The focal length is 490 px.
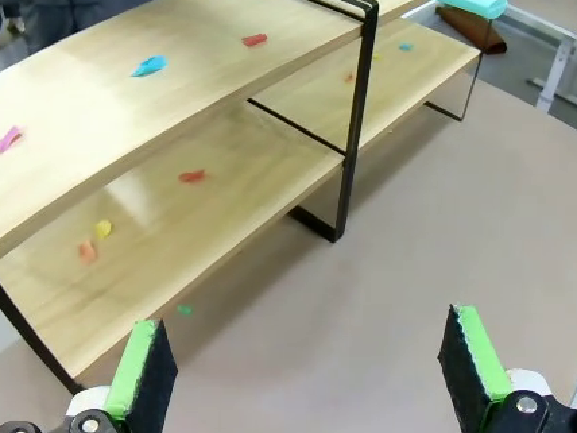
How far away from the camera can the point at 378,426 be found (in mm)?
525

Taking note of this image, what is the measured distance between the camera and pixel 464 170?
2.698 feet

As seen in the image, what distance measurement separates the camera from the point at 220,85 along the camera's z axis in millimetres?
371

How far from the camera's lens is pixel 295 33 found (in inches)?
17.07

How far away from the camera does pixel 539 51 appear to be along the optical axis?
295.7cm

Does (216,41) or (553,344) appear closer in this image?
(216,41)

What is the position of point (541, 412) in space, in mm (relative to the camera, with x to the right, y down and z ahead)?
(53, 42, 89)

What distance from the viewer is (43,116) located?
0.340m

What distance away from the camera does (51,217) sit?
0.952 ft

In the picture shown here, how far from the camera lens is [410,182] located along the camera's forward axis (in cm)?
79.4

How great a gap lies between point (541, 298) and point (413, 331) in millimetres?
210

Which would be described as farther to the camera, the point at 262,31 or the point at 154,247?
the point at 154,247

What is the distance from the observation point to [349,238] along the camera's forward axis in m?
0.715

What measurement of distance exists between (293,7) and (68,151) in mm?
278

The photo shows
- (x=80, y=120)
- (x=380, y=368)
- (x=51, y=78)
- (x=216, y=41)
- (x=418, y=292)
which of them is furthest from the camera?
(x=418, y=292)

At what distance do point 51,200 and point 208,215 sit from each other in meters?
0.244

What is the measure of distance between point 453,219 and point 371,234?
141mm

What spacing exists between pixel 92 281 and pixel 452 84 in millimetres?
850

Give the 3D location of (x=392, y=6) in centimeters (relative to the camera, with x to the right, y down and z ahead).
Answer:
(11.3, -23.0, 49.5)

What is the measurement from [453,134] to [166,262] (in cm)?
63.3

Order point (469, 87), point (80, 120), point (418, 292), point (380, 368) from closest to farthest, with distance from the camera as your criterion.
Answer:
1. point (80, 120)
2. point (380, 368)
3. point (418, 292)
4. point (469, 87)

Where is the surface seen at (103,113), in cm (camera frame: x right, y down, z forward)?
(-13.8, -7.5, 34.2)

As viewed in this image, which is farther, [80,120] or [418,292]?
[418,292]
